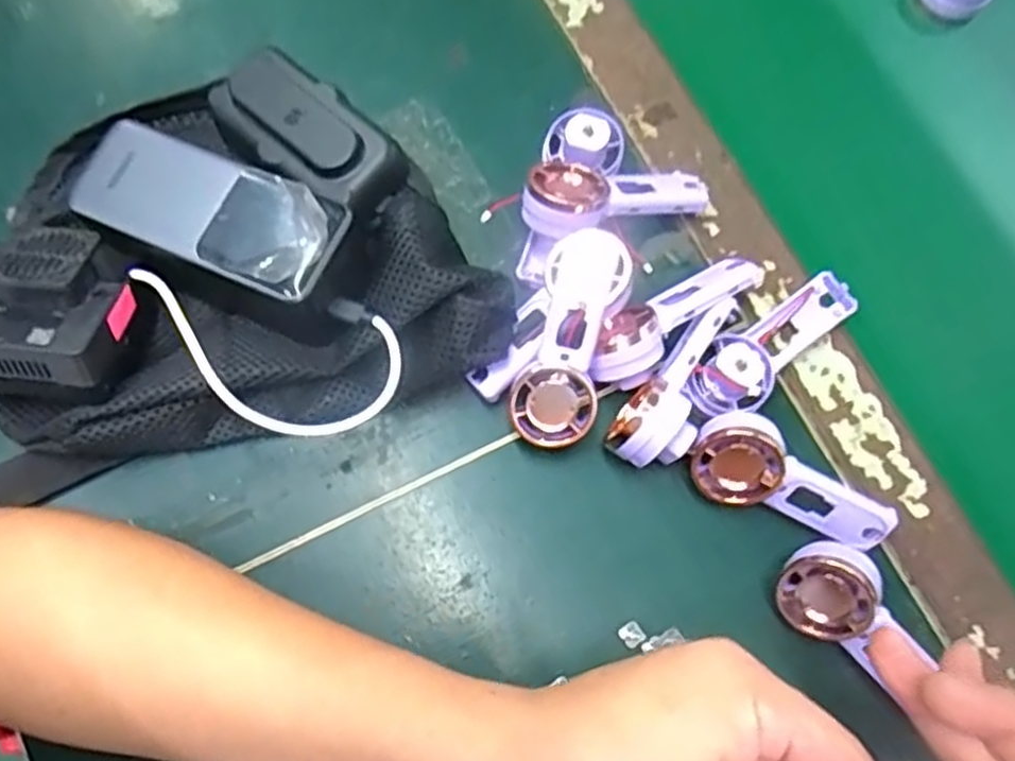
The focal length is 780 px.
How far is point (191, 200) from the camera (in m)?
0.343
